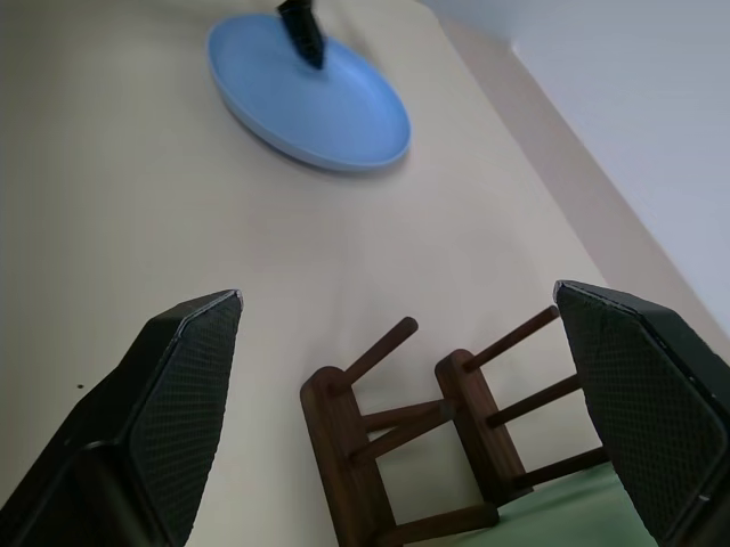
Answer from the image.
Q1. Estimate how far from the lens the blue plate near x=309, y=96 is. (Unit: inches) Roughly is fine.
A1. roughly 16 inches

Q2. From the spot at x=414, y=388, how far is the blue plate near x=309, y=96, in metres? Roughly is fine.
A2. roughly 0.27 metres

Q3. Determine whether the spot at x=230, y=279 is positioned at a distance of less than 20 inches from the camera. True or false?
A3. true

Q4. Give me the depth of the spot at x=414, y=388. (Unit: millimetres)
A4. roughly 295 millimetres

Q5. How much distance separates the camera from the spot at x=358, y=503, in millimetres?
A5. roughly 219 millimetres

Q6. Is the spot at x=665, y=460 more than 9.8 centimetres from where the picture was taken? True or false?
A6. false

